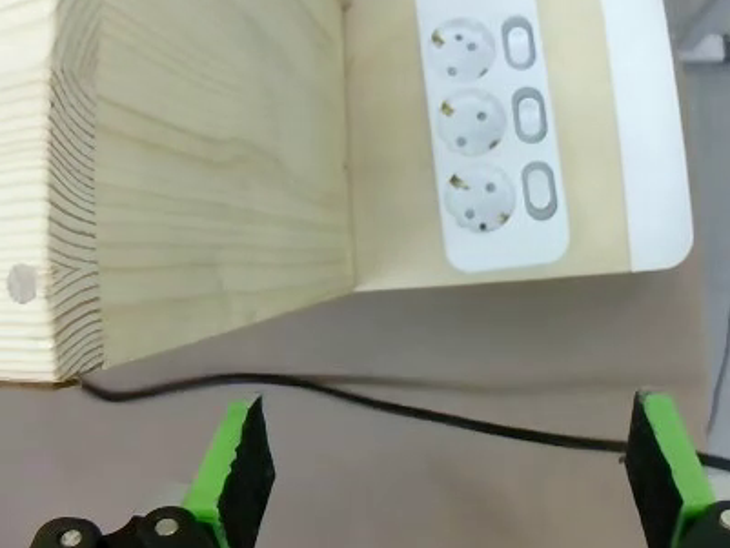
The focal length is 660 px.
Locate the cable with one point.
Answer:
(395, 408)

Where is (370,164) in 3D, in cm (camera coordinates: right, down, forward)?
(0.3, -6.7, 40.4)

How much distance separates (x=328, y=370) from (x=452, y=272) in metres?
0.125

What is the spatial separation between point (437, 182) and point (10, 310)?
0.267 meters

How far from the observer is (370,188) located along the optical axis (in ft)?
1.326

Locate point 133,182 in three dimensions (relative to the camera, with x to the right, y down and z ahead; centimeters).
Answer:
(-5.7, -2.1, 15.4)

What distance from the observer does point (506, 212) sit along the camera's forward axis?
0.347 metres

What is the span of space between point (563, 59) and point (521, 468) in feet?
0.909

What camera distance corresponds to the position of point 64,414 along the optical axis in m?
0.506

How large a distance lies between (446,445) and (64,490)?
1.086ft

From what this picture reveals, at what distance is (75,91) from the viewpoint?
0.418ft

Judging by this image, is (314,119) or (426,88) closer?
(314,119)

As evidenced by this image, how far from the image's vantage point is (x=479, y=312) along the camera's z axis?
1.444ft

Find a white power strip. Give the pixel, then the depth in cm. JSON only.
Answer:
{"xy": [488, 117], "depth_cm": 34.8}

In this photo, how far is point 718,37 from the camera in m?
1.222

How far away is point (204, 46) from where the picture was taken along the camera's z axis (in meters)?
0.194

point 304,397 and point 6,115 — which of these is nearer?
point 6,115

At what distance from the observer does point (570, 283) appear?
42.8 cm

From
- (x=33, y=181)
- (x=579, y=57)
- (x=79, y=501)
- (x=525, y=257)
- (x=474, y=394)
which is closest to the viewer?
(x=33, y=181)
